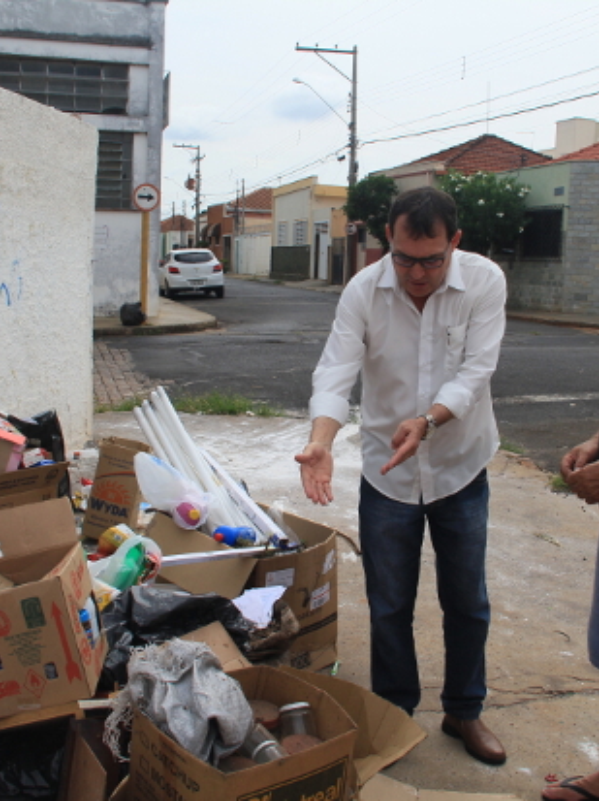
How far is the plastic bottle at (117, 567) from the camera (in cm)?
333.0
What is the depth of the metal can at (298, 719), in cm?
233.4
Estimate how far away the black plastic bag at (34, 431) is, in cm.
479.7
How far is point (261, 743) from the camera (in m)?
2.18
